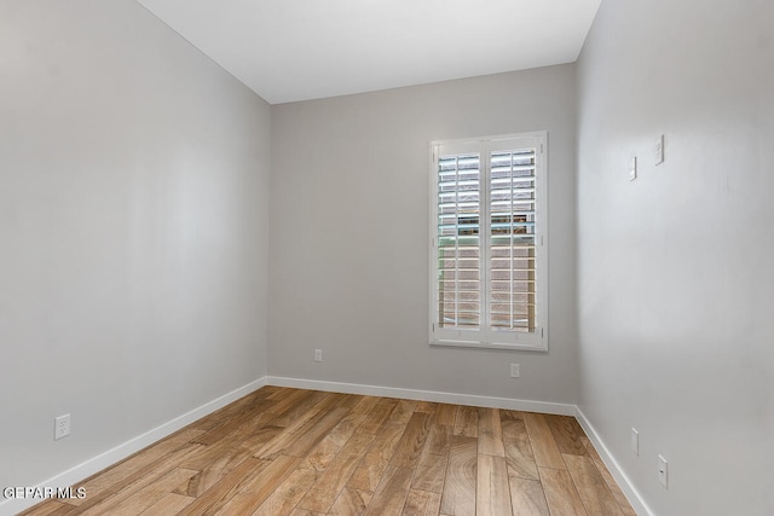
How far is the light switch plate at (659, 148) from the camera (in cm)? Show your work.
Edge pixels: (660, 135), (659, 165)
Real size ≈ 12.4 cm
Size in pixels = sqrt((660 - 659)^2 + (165 - 135)^2) = 30 px
Focal length ≈ 400 px
Distance from the camera = focal length * real size / size in pixels = 400 * 12.4 / 30 = 165.3 cm
